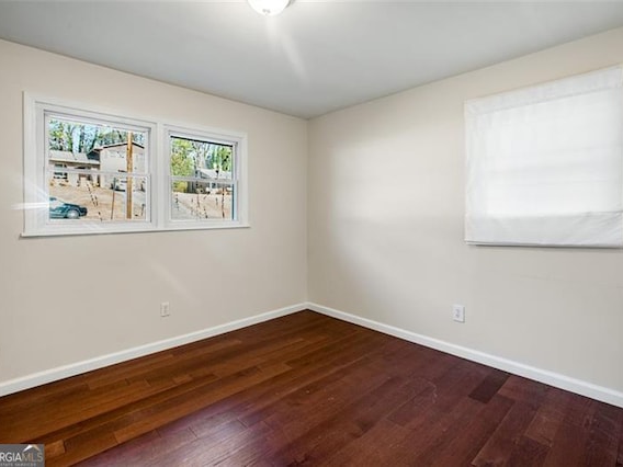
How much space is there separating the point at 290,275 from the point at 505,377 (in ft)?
8.01

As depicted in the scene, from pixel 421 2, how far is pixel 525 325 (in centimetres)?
229

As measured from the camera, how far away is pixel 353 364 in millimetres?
2721

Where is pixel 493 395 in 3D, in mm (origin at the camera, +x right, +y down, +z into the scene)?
(1233, 1096, 2215)

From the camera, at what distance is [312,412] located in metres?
2.08

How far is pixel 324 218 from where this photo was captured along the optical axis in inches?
159

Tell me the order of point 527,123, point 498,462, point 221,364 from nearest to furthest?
point 498,462
point 527,123
point 221,364

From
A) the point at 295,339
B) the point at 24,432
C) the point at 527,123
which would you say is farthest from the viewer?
the point at 295,339

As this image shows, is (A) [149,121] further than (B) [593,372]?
Yes

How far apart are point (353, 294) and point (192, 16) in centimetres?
285

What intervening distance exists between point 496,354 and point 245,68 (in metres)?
3.04

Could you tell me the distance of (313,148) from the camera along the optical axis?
414 centimetres

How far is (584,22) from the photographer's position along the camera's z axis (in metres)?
1.96

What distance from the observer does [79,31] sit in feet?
7.23

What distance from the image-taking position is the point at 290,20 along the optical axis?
201 centimetres

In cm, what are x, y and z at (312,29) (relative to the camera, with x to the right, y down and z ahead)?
(1, -129, 211)

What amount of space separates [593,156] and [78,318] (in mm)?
3794

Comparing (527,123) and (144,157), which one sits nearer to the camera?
(527,123)

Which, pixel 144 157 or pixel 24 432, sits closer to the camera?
pixel 24 432

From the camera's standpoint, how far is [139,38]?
7.49 feet

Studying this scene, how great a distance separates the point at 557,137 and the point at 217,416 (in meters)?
2.85

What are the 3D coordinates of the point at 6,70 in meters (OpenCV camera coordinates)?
(-2.03, -1.09, 2.33)

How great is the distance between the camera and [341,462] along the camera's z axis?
1662mm
